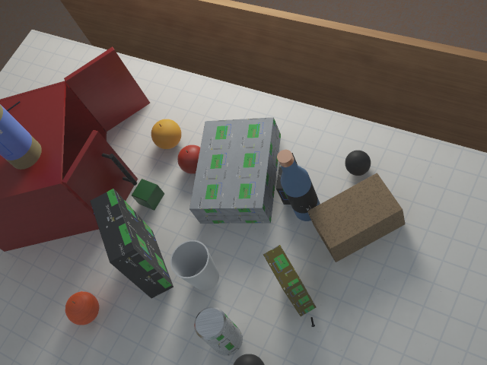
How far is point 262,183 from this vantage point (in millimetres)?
1479

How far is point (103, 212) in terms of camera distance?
138.9 cm

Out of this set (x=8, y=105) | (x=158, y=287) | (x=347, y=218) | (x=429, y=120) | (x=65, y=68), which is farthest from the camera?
(x=65, y=68)

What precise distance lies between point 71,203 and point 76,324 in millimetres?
268

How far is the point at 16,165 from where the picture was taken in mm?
1483

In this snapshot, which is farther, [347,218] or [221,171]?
[221,171]

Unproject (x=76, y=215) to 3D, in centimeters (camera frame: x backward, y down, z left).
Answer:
(-156.8, 7.7, 38.8)

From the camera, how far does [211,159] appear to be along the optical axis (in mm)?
1549

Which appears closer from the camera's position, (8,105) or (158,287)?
(158,287)

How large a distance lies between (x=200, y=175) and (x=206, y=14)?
504 millimetres

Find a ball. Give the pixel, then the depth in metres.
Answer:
[358,163], 1.464 metres

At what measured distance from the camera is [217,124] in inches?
62.71

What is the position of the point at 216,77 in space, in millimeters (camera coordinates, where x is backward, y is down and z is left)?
(-2087, -326, 84)

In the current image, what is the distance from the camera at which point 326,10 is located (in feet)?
8.929

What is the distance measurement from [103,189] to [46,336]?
0.356 m

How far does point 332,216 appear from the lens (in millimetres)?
1397

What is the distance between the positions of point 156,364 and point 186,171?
0.451 meters

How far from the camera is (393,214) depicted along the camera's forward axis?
4.469 feet
